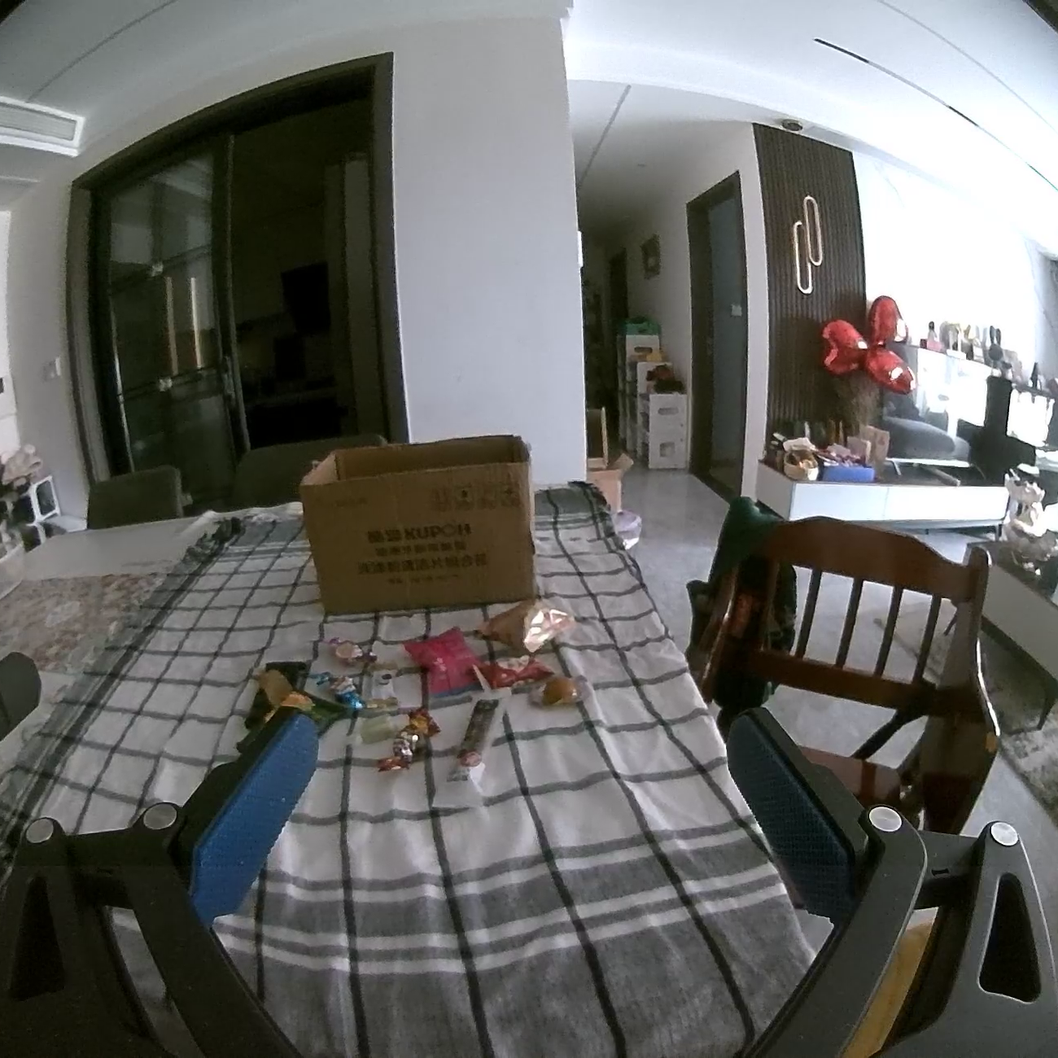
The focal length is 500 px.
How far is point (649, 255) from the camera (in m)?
3.765
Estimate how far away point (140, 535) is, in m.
0.851
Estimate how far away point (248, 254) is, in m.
1.435
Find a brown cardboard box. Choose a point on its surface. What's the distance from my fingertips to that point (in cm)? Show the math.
Where the fingertips would meet: pixel (527, 699), depth ≈ 12.9 cm
Brown cardboard box: pixel (408, 526), depth ≈ 47.9 cm
Ahead = object depth - fingertip depth = 47.9 - 12.9 = 35.0 cm
Right of the fingertips ≈ -11.2 cm
Down from the fingertips ≈ -6.9 cm
Distance = √(ahead² + right² + down²) = √(35.0² + (-11.2)² + (-6.9)²) = 37.4 cm
